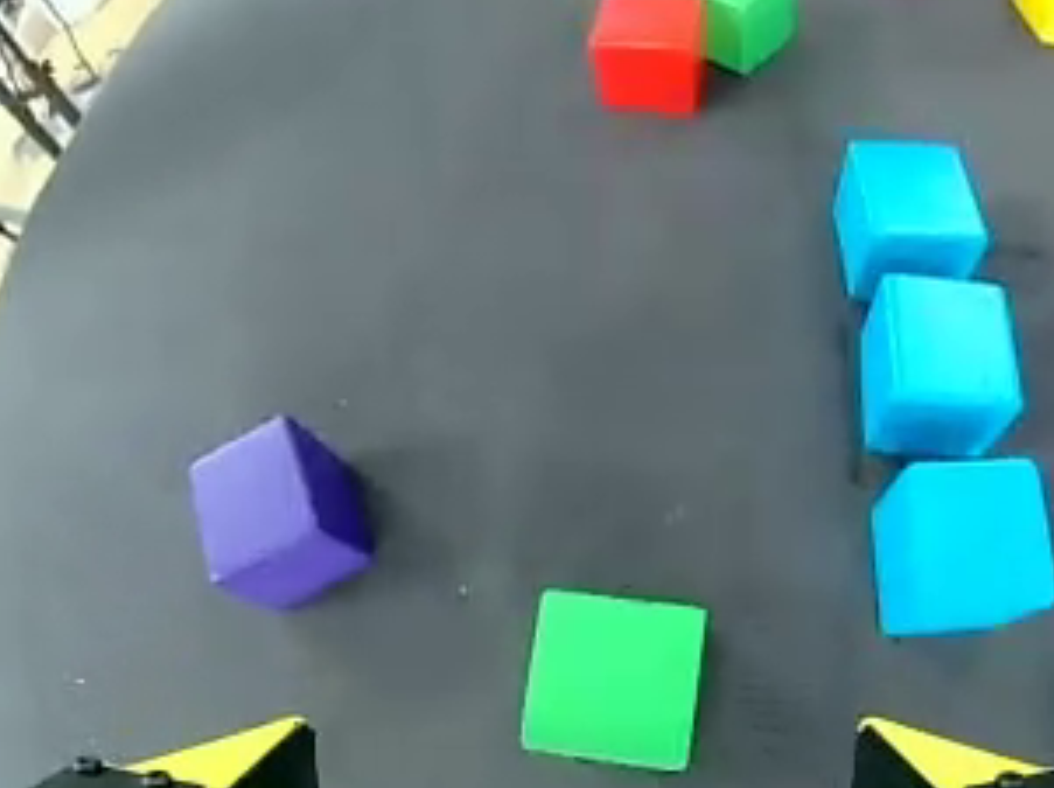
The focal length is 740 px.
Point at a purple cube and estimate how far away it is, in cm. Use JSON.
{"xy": [274, 495], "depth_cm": 14.6}
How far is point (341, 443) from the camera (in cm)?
18.3
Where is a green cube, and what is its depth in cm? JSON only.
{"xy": [614, 663], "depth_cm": 12.7}
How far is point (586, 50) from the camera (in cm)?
22.6
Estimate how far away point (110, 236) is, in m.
0.23
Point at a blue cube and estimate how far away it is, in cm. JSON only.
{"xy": [964, 541], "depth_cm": 12.7}
